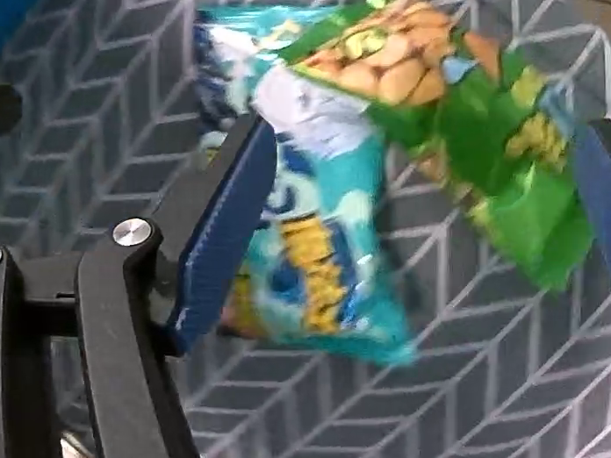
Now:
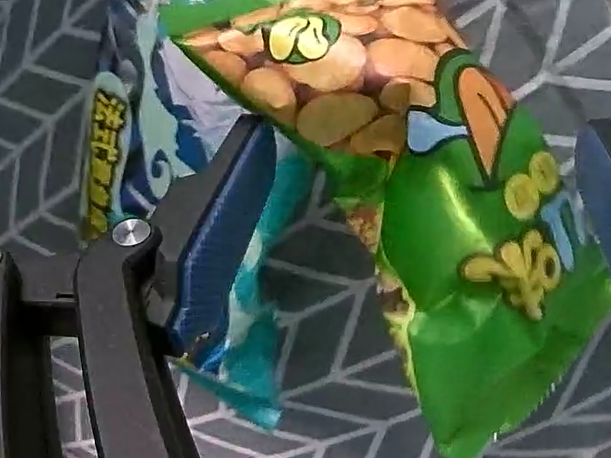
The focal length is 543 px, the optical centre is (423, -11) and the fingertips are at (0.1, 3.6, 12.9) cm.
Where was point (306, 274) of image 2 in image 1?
[398, 235]
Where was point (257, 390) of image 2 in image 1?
[393, 329]
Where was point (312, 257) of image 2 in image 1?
[400, 222]
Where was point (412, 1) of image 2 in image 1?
[419, 8]
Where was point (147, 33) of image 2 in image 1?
[238, 94]
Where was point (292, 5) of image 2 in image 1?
[347, 32]
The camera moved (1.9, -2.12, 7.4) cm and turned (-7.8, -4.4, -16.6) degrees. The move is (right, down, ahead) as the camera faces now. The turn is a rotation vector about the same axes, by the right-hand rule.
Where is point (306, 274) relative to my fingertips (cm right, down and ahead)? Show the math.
Same point in image 1: (398, 235)
Lens distortion: too large to triangulate
Estimated depth: about 15.6 cm
Right of the camera: about -3.8 cm
Down from the camera: about 9.3 cm
From the fingertips = (right, down, depth) - fingertips = (-3.8, 9.3, 15.6) - (0.1, 3.6, 12.9) = (-3.9, 5.7, 2.7) cm
Between the fingers? no
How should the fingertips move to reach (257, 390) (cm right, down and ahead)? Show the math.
Same point in image 1: (393, 329)
Lens distortion: too large to triangulate
Estimated depth: about 12.5 cm
Right of the camera: about -5.0 cm
Down from the camera: about 12.1 cm
From the fingertips = (right, down, depth) - fingertips = (-5.0, 12.1, 12.5) - (0.1, 3.6, 12.9) = (-5.1, 8.5, -0.4) cm
Between the fingers? no
